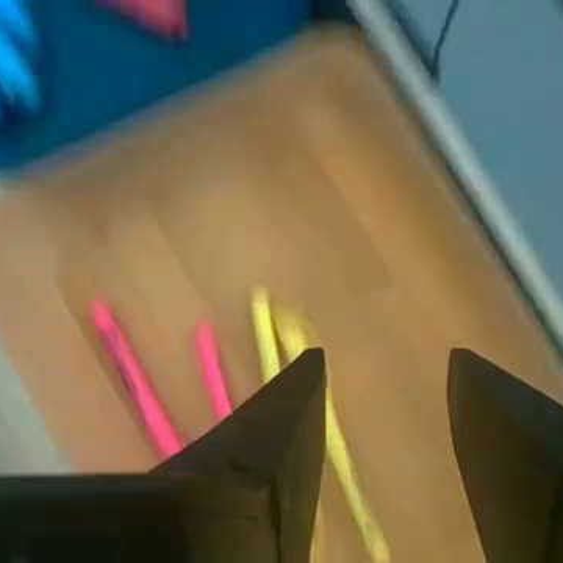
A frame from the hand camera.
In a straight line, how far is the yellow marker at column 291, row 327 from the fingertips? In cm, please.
Distance is 16.1 centimetres.
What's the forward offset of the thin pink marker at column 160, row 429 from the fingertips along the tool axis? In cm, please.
10.8 centimetres from the fingertips.
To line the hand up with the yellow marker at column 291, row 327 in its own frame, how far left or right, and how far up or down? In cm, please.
Shift 3.6 centimetres left and 5.9 centimetres down.
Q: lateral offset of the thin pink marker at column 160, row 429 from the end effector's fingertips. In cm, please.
It comes to 9.8 centimetres left.
